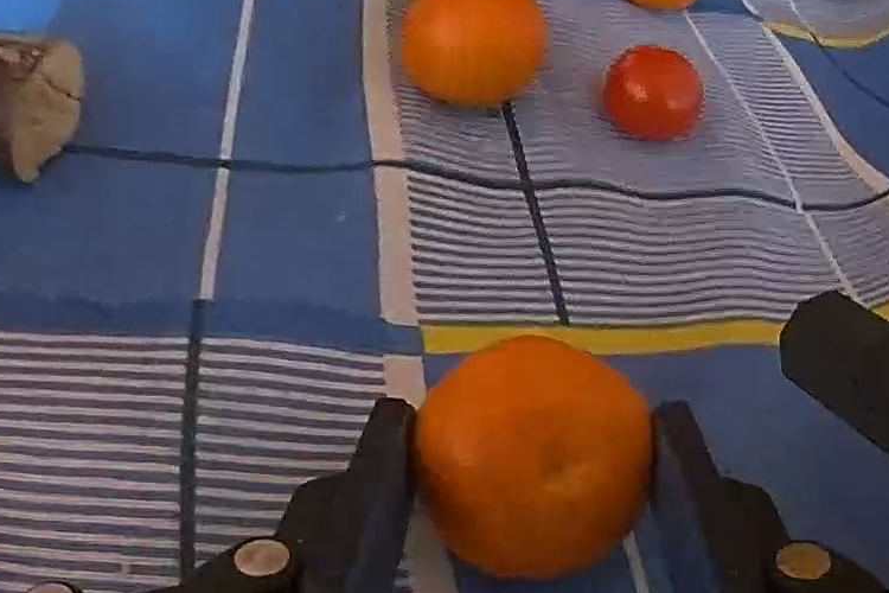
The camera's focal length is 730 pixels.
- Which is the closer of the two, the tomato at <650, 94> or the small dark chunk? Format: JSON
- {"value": "small dark chunk"}
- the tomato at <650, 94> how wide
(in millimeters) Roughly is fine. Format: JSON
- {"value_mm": 30}
